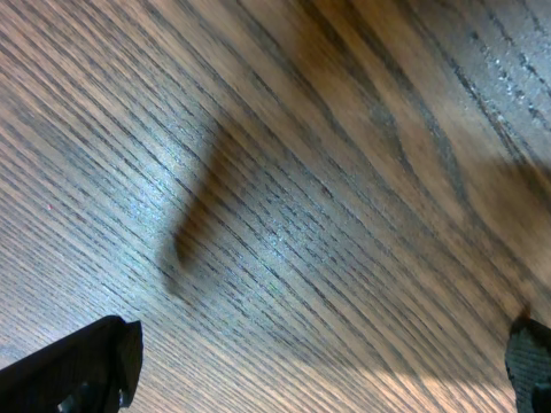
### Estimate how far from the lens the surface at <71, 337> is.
Close to 0.081 metres.

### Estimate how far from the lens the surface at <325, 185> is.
Close to 0.084 metres.

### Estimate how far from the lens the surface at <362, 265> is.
Close to 0.092 metres.

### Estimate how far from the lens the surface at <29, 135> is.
Close to 0.096 metres.

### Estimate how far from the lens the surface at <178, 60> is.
Close to 0.078 metres.

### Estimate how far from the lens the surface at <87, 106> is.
Close to 0.089 metres.

